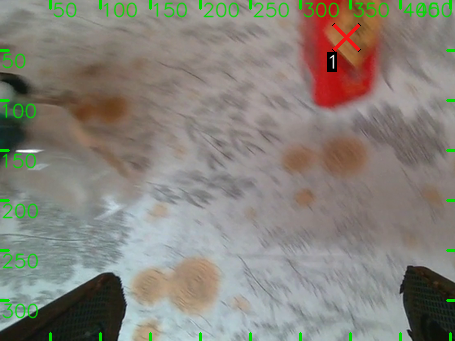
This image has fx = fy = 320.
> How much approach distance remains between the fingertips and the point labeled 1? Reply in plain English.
Around 17.1 cm forward.
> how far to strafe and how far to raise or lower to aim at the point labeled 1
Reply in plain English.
Needs 6.0 cm right and 6.1 cm up to point at the point labeled 1.
